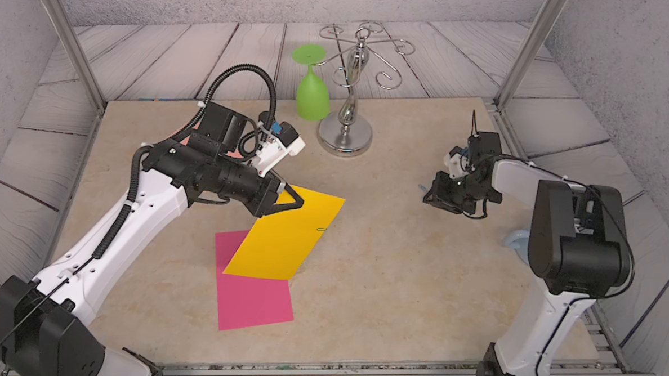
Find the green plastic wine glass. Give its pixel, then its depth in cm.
(312, 104), 101.6 cm
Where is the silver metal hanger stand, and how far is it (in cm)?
(369, 39), 92.5 cm
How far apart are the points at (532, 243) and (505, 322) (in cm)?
37.4
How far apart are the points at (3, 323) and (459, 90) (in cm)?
120.0
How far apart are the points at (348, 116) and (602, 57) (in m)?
0.55
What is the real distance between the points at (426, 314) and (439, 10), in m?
0.70
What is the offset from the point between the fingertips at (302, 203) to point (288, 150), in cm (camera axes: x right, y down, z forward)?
-2.5, -9.1, -5.1
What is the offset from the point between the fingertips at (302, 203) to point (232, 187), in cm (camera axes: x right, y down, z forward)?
-10.9, -3.9, -8.6
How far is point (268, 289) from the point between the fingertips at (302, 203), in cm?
27.7
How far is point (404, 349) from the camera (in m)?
0.81
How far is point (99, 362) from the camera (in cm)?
46.5
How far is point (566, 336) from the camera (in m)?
0.58
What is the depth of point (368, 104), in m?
1.25
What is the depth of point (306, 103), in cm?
101.7
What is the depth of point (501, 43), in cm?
113.3
